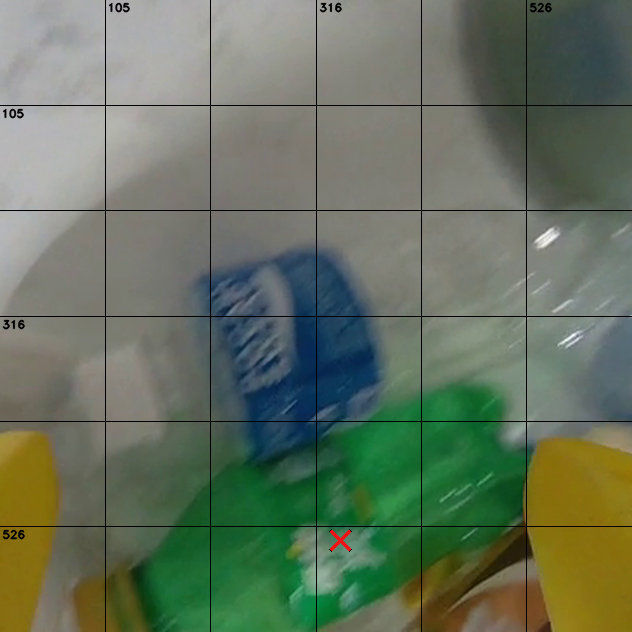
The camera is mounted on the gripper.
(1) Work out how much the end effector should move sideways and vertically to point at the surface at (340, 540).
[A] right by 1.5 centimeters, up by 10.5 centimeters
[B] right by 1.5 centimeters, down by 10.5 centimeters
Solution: [B]
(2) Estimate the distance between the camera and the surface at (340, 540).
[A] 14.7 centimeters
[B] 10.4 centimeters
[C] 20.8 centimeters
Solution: [C]
